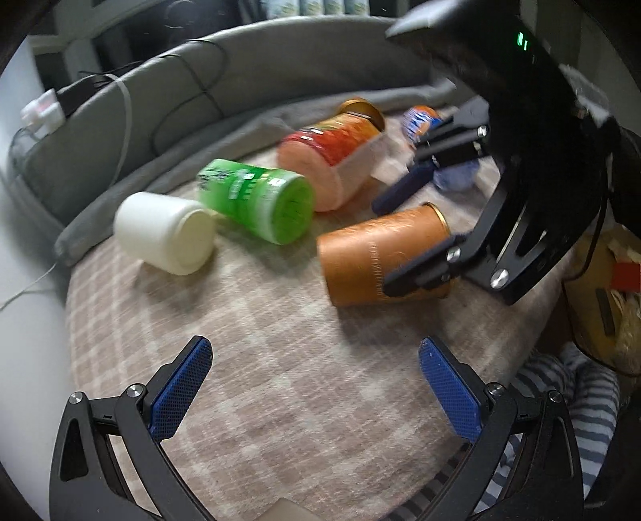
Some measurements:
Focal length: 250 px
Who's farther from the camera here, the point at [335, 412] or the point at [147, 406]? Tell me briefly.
Probably the point at [335, 412].

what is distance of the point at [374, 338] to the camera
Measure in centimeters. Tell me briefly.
The point at [374, 338] sits about 15.7 cm away.

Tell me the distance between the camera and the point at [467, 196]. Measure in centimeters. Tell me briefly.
It's 22.3 cm away.

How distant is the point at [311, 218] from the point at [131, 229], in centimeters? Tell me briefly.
I'd say 16.8 cm.

